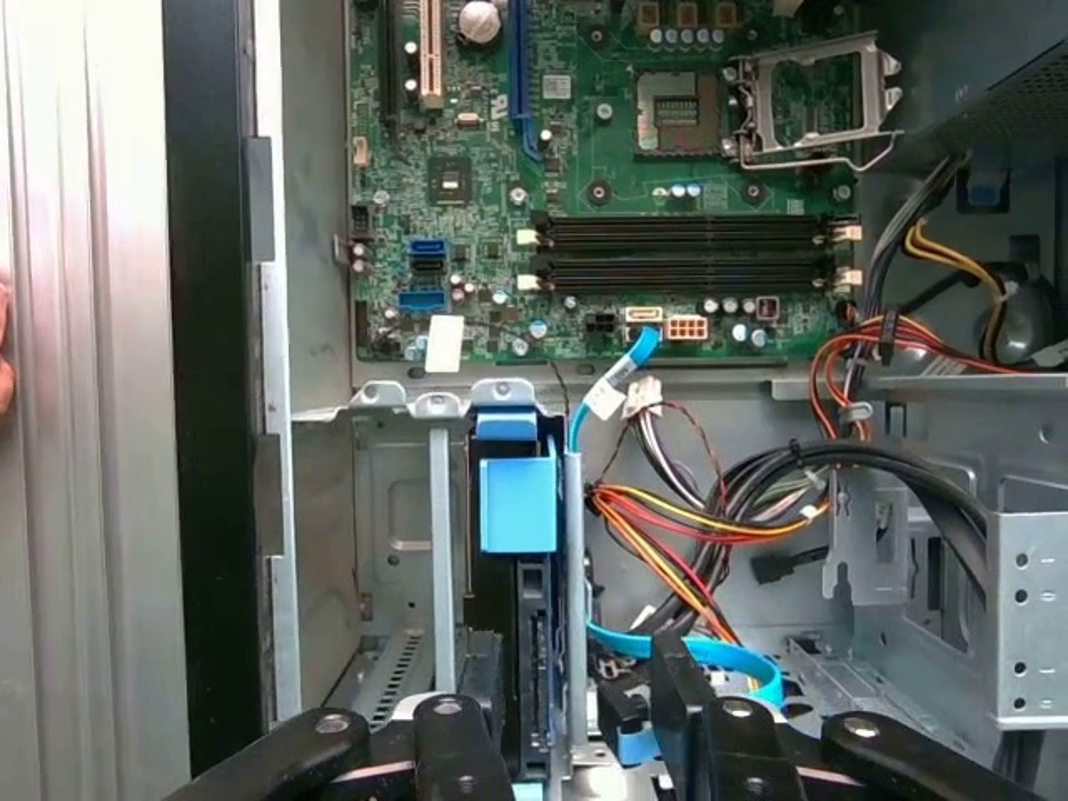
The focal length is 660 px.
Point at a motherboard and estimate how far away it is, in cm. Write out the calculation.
Location: (564, 191)
Opposite edges: (351, 181), (853, 181)
Size in pixels = 853 − 351 = 502 px
Real size ≈ 24.2 cm
Depth = focal length × real size / size in pixels = 660 × 24.2 / 502 = 31.8 cm
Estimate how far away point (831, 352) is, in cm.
30.3
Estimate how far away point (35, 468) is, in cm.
33.8
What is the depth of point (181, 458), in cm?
16.3
